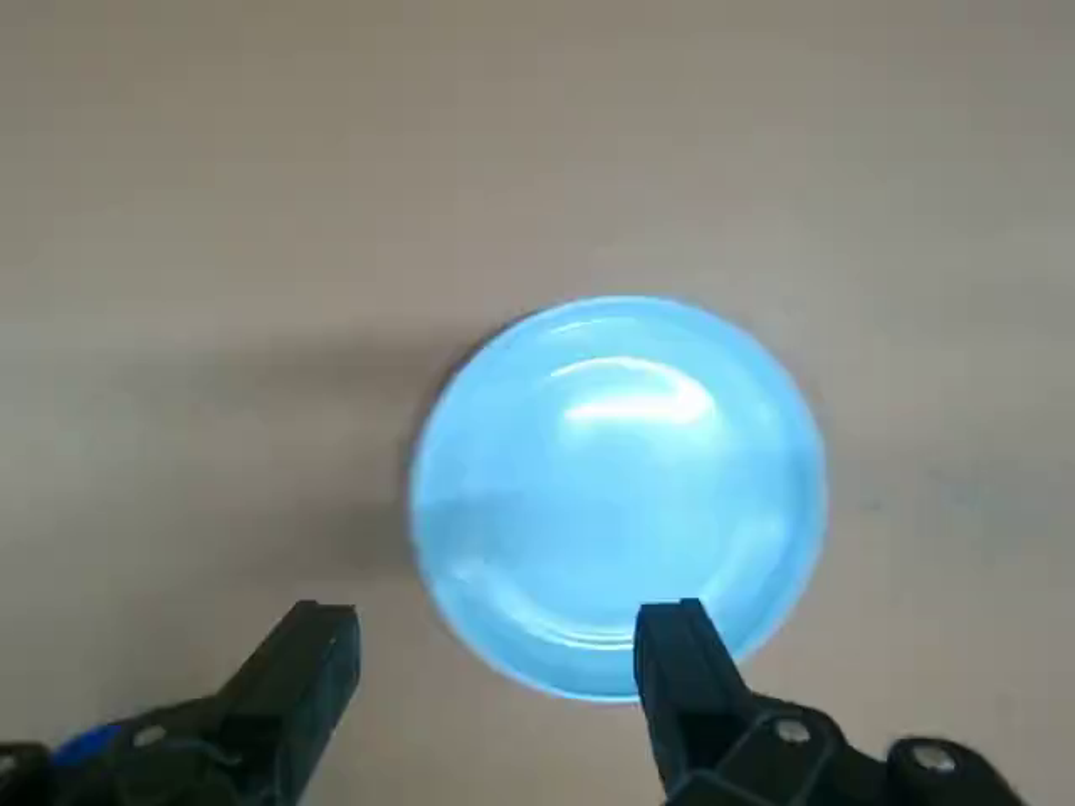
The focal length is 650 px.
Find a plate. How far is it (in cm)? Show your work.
Location: (622, 457)
Edges: (421, 570), (812, 419)
Size in pixels = sqrt((812 - 421)^2 + (570 - 419)^2) = 419 px
Actual size: about 20.1 cm
Depth = focal length * actual size / size in pixels = 650 * 20.1 / 419 = 31.2 cm
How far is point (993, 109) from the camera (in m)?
0.33
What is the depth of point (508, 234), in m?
0.32
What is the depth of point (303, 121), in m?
0.31
